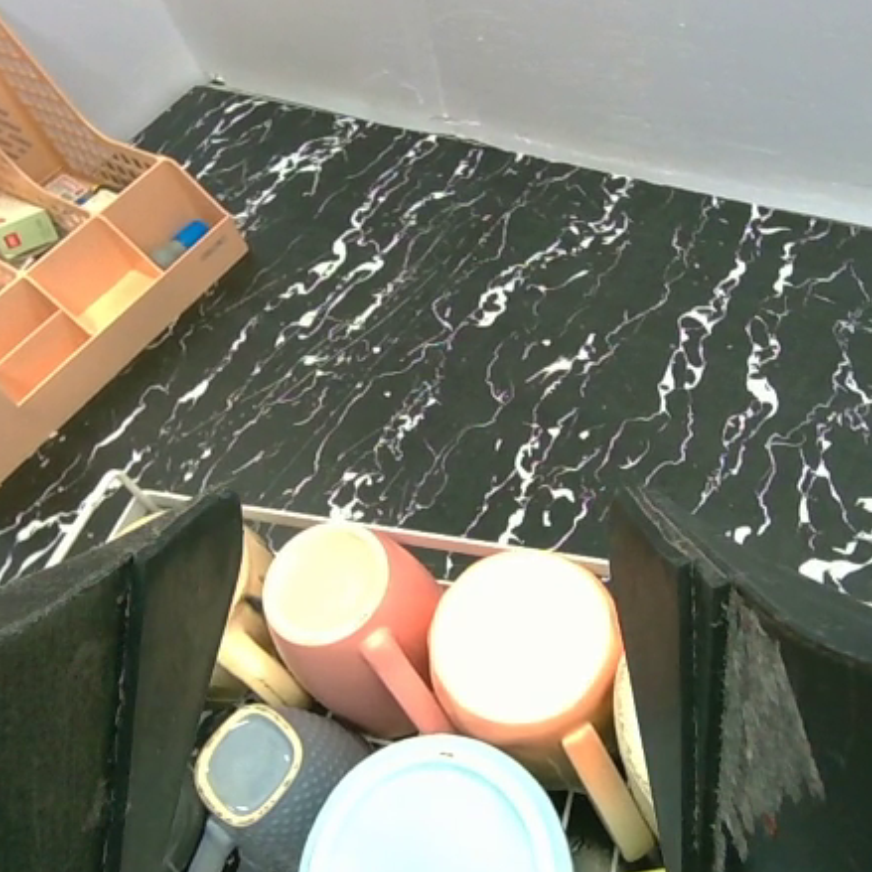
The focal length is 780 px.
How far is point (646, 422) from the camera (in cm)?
52.7
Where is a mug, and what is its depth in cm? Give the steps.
Position in the image: (350, 598)
Edges: (272, 635), (429, 626)
Span in the image = sqrt((429 - 272)**2 + (635 - 626)**2) = 157 px
Physical span ~ 6.6 cm
Distance = focal length * physical span / span in the image = 780 * 6.6 / 157 = 32.8 cm
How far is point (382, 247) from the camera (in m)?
0.699
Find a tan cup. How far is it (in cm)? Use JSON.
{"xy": [249, 664], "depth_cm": 36.6}
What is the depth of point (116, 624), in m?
0.099
